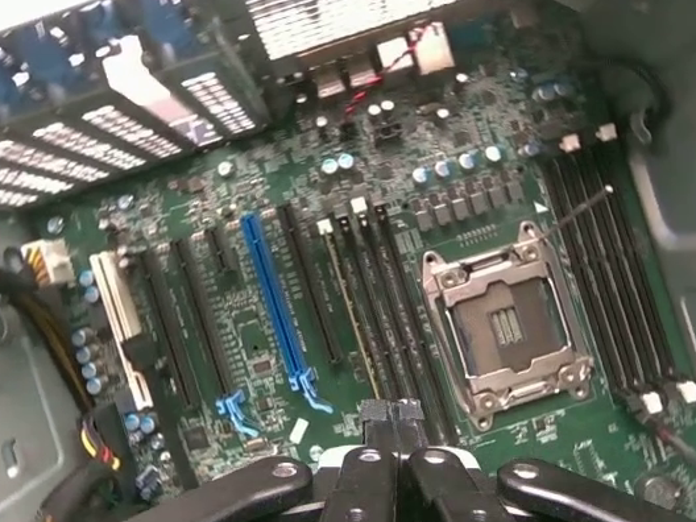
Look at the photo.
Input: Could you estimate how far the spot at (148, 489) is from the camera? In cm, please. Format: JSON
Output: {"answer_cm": 28.5}
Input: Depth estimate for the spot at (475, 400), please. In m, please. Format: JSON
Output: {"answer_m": 0.283}
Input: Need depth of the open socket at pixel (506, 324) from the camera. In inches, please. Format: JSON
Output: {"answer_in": 11.2}
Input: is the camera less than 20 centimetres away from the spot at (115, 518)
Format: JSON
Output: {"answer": false}
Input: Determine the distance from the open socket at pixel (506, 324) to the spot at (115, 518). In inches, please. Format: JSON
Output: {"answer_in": 8.7}
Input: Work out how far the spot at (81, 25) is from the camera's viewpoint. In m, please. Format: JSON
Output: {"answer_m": 0.172}
